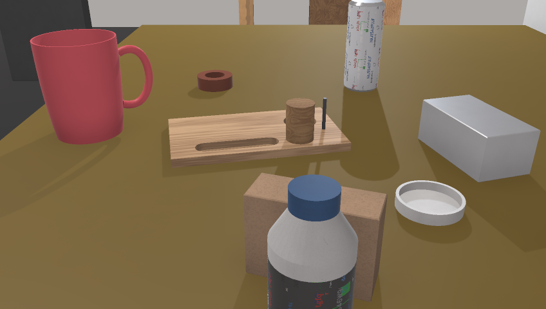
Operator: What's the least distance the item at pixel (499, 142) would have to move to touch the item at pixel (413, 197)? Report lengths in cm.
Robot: 4.8
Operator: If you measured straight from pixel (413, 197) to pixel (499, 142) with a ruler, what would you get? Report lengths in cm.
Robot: 10.7
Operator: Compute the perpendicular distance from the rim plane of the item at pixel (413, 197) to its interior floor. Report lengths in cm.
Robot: 0.9
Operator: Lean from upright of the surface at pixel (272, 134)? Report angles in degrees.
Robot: 88
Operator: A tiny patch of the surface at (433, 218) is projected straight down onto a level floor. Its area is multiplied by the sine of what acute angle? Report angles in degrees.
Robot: 0
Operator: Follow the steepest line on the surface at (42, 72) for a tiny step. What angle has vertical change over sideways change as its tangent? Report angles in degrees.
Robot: 89
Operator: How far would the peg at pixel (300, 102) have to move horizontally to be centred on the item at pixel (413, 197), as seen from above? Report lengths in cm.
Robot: 17.8
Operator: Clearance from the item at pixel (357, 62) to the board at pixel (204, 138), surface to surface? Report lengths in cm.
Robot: 11.1
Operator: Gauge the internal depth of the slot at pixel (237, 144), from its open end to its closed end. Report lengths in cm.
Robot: 0.9
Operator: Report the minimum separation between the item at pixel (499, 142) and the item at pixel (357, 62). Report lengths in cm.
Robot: 17.7
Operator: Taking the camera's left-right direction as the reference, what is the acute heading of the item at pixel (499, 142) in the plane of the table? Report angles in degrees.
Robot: 74
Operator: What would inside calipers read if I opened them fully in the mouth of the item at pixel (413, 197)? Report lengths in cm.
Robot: 5.7
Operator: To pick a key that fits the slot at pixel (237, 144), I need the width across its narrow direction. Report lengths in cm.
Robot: 2.3
